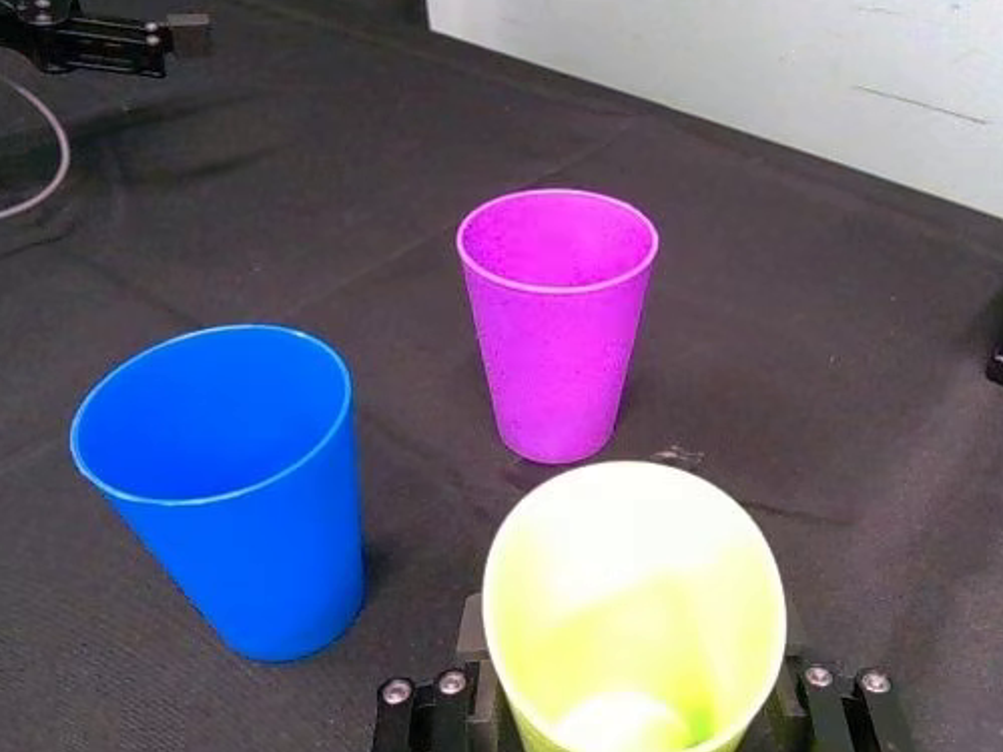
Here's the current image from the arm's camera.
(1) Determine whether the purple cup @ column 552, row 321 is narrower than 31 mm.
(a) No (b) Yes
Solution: (a)
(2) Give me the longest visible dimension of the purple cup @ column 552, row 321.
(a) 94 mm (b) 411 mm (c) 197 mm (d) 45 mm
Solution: (a)
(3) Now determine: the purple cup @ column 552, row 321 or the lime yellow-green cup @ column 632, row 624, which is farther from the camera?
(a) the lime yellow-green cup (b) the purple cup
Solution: (b)
